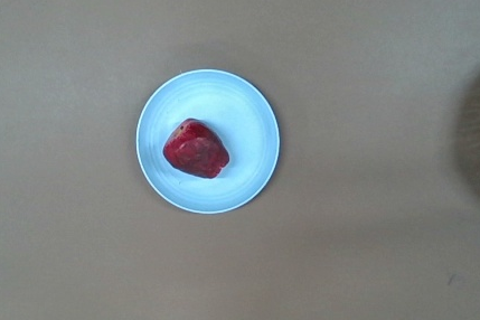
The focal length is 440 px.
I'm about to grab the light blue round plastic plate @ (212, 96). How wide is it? Best guess: 7.7 in.
